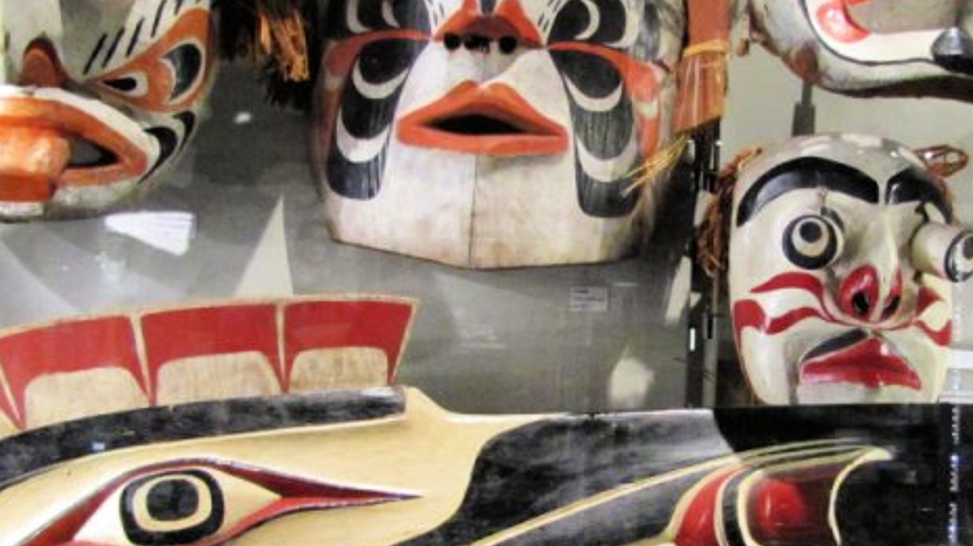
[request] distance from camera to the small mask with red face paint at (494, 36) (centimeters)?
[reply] 149.5 cm.
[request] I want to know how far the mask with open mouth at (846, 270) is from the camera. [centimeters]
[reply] 148.0 cm.
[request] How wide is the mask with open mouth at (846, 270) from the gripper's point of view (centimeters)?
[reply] 17.2 cm.
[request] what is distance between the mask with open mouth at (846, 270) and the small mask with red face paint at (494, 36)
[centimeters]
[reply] 30.5 cm.
